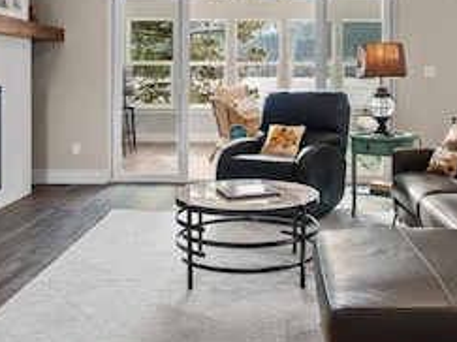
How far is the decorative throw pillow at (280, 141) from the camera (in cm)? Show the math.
Edges: (260, 154), (305, 127)
Actual span ≈ 42.5 cm
Apparent span = √((305 − 260)² + (154 − 127)²) = 52 px
Focal length ≈ 670 px
Depth = focal length × actual span / apparent span = 670 × 42.5 / 52 = 547.6 cm
